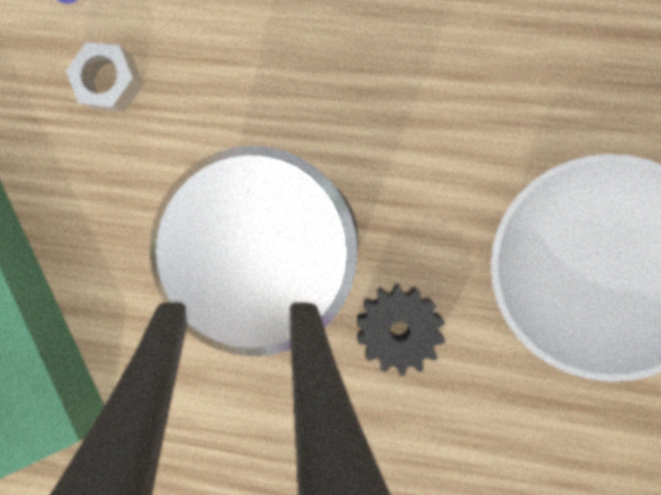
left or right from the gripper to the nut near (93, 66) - left
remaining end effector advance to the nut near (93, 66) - 217 mm
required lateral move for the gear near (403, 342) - right
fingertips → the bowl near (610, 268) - 233 mm
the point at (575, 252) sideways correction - right 156 mm
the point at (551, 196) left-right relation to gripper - right
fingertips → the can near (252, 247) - 76 mm
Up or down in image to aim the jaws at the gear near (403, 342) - down
